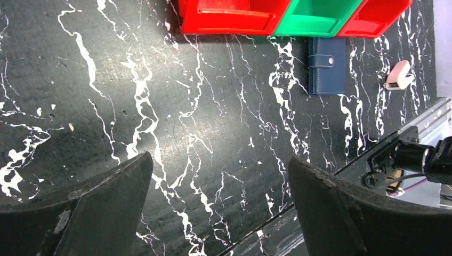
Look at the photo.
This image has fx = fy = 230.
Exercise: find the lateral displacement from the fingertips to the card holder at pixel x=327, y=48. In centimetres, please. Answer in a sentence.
Laterally, the card holder at pixel x=327, y=48 lies away from the gripper tips by 16.6 cm to the right.
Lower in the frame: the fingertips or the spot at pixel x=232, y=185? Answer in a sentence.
The spot at pixel x=232, y=185 is lower in the frame.
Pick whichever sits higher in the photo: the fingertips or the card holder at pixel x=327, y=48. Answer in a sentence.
The card holder at pixel x=327, y=48 is higher in the photo.
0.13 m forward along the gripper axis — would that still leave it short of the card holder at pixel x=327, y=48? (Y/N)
Y
